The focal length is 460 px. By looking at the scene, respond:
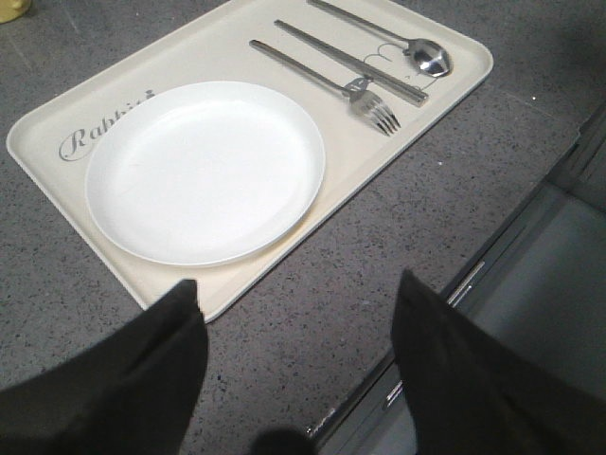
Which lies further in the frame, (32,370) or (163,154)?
(163,154)

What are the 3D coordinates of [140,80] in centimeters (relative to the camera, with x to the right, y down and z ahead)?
(-15.6, -12.1, 44.8)

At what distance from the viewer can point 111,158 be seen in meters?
0.377

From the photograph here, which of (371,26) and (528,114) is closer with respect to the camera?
(528,114)

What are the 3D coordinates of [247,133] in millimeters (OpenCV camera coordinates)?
(-48, -63, 398)

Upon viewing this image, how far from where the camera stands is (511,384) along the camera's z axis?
2.88 inches

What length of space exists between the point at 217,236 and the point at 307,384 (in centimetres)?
12.2

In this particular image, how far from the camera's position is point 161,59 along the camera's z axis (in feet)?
1.528

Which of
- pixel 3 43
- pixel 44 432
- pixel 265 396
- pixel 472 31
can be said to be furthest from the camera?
pixel 3 43

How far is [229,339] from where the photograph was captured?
300 millimetres

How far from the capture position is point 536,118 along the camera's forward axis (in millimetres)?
398

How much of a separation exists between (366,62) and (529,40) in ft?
0.530

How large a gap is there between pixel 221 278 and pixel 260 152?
11.5 centimetres

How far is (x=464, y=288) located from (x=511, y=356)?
27.5cm

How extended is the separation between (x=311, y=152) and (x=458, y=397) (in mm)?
298

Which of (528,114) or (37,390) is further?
(528,114)

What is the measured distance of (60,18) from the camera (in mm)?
522

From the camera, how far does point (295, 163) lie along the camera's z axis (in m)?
0.374

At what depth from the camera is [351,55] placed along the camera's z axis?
456 millimetres

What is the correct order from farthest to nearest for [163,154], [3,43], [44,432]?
[3,43] > [163,154] > [44,432]

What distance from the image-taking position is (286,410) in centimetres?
27.5

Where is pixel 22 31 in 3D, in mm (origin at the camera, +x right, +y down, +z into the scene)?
(-308, -191, 511)

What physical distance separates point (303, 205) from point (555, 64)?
0.926 ft
